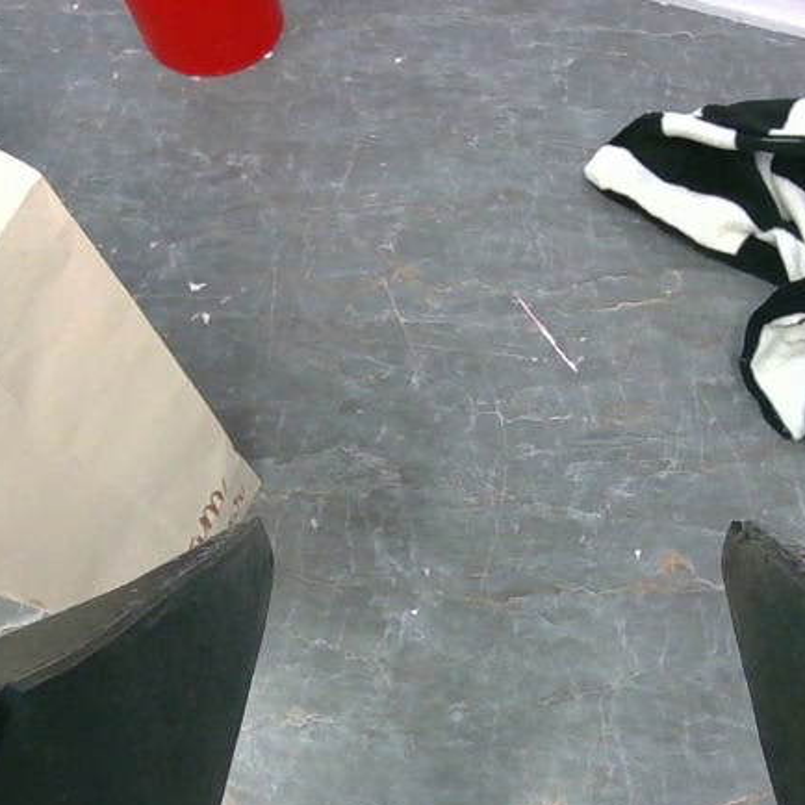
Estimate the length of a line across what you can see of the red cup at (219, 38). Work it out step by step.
True size ≈ 9.4 cm
Opposite edges: (143, 38), (279, 38)
Size in pixels = 279 - 143 = 136 px
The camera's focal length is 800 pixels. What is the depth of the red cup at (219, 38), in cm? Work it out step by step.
Distance from the camera = focal length · true size / size in pixels = 800 · 9.4 / 136 = 55.3 cm
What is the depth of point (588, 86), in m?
0.594
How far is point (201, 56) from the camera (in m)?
0.574
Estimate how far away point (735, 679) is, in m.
0.447
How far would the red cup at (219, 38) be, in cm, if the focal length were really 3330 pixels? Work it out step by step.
Distance from the camera = focal length · true size / size in pixels = 3330 · 9.4 / 136 = 230.2 cm
